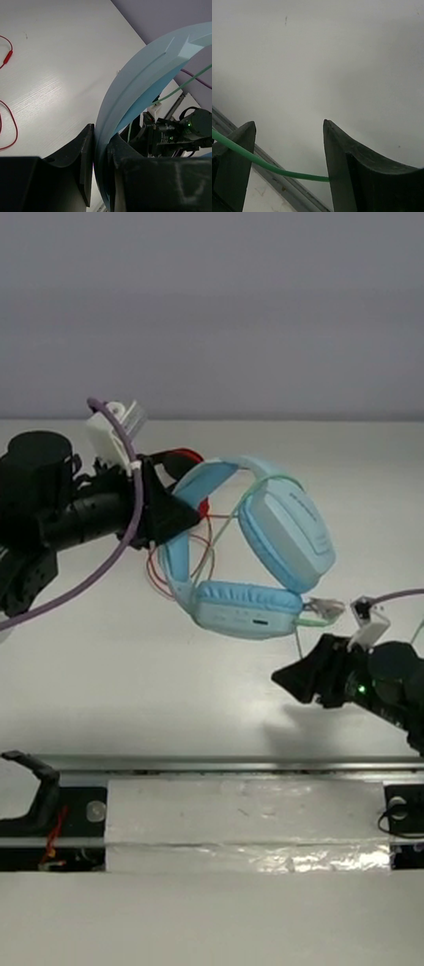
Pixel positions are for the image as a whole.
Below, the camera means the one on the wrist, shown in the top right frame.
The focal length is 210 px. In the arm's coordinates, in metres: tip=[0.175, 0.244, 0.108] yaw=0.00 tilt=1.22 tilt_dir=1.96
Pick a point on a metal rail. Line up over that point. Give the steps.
Metal rail: at (285, 185)
Spot straight below the gripper: (355, 128)
Error right in the picture ≈ -0.105 m
Error up in the picture ≈ -0.068 m
Picture right, in the arm's axes = (cos(yaw), sin(yaw)) = (cos(0.00), sin(0.00)) = (1.000, 0.000)
Picture up, in the arm's axes = (-sin(yaw), cos(yaw)) = (0.000, 1.000)
Move = error right × picture right + error up × picture up = -0.105 × (1.000, 0.000) + (-0.068) × (0.000, 1.000) = (-0.105, -0.068) m
Target = tip + move = (0.175, 0.244) + (-0.105, -0.068) = (0.070, 0.176) m
Distance to move = √((-0.105)² + (-0.068)²) = 0.125 m
Already lined up (within 0.02 m)? 0.125 ≥ 0.02, so no
